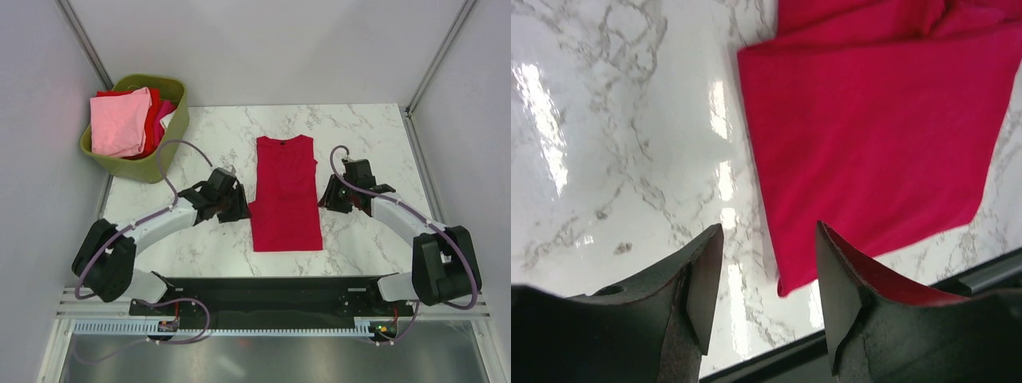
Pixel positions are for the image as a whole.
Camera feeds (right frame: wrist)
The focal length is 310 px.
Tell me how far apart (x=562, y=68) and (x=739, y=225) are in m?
0.130

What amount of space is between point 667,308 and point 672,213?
12.7 centimetres

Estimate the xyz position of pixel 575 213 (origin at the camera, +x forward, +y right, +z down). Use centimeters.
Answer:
(16.7, -10.5, 1.1)

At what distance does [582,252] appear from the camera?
0.177 m

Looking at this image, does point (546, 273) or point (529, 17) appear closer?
point (529, 17)

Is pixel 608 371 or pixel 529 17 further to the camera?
pixel 529 17

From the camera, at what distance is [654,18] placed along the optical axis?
0.486 ft

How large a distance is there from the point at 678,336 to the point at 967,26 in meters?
0.259

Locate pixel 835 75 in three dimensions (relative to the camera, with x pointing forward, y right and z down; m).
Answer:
(0.188, 0.039, -0.071)

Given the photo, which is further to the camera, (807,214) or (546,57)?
(807,214)

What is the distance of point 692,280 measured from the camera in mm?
90

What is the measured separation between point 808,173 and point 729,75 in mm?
81

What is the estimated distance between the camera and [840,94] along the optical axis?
0.195 m

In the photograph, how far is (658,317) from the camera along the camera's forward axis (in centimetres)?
6.4

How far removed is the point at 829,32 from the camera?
0.176 metres

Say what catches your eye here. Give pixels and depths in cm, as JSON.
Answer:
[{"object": "shirt", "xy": [870, 135], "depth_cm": 21.9}]

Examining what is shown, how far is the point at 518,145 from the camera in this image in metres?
0.145

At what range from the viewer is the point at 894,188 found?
0.247m
